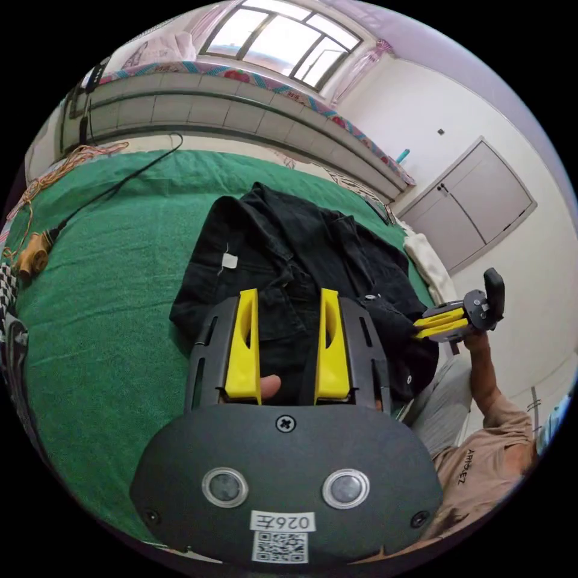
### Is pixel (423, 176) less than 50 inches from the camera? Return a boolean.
False

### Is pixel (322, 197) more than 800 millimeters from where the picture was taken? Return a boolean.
False

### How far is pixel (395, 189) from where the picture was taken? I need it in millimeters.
1920 millimeters

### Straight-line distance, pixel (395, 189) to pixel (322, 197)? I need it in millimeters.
2342 millimeters

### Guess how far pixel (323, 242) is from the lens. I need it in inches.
13.5 inches

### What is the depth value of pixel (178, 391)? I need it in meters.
0.134 meters

